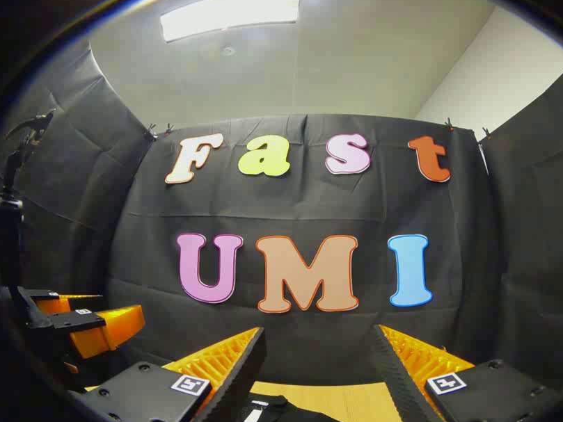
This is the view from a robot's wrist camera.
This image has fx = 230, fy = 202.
<question>What's the camera depth reading for the yellow table at (362,404) in cm? Format: JSON</question>
<answer>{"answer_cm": 42.2}</answer>
<question>depth of the surface at (206,263)
In cm, please. Format: JSON</question>
<answer>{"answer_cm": 83.2}</answer>
<question>Calculate the distance from the surface at (365,116) to the yellow table at (362,404). In cm, please. Format: JSON</question>
<answer>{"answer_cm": 141.1}</answer>
<question>How far is the surface at (365,116) from me, looking through this camera in cm? Format: JSON</question>
<answer>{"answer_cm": 105.5}</answer>
<question>What depth does the camera see the surface at (313,381) at in cm? Format: JSON</question>
<answer>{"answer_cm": 60.1}</answer>
<question>How far does the surface at (504,297) lie from the point of view of this shot in cm? Format: JSON</question>
<answer>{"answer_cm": 55.2}</answer>
<question>Please tell me the depth of the surface at (368,182) as seen from the camera. In cm, please. Format: JSON</question>
<answer>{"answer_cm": 87.9}</answer>
